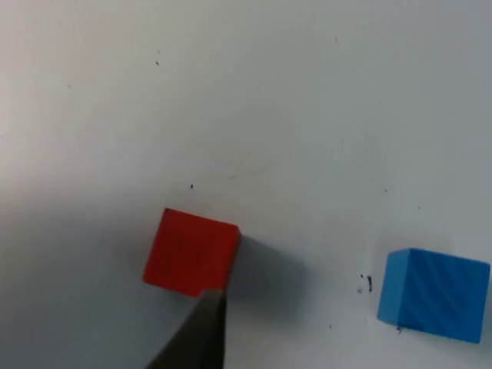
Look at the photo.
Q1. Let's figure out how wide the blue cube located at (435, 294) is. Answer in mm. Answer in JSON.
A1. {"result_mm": 66}

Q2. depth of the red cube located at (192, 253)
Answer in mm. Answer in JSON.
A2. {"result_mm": 294}

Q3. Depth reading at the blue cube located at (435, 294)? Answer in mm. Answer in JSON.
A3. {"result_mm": 283}

